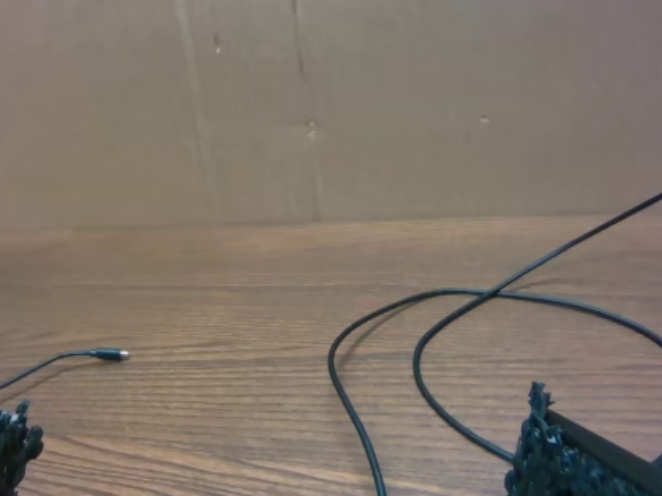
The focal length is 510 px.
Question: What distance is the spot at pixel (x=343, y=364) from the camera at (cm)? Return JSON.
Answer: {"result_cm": 40.1}

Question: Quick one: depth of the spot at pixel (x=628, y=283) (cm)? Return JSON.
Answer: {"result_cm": 46.4}

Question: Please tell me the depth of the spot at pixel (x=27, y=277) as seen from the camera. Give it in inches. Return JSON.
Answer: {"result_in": 23.7}

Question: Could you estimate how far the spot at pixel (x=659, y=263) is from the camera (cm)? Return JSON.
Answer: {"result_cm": 48.7}

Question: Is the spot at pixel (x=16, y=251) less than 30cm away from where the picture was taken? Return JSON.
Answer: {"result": false}

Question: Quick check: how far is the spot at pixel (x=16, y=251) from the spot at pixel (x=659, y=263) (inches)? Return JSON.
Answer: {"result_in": 30.0}

